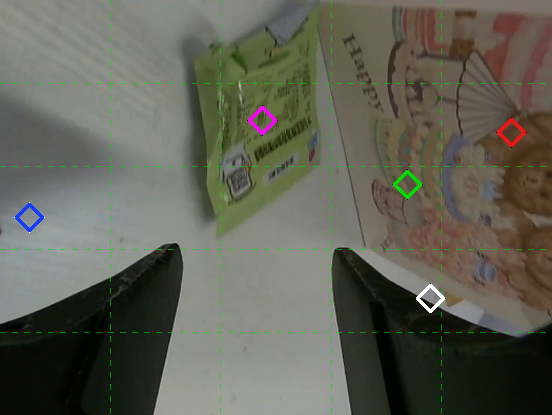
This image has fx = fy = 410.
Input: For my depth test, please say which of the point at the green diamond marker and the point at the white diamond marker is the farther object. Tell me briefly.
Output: That's the point at the white diamond marker.
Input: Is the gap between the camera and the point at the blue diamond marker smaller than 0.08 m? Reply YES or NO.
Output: NO
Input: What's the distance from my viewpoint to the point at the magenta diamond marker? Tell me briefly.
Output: Its depth is about 0.203 m.
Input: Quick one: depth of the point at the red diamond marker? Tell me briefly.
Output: Maybe 0.185 m.
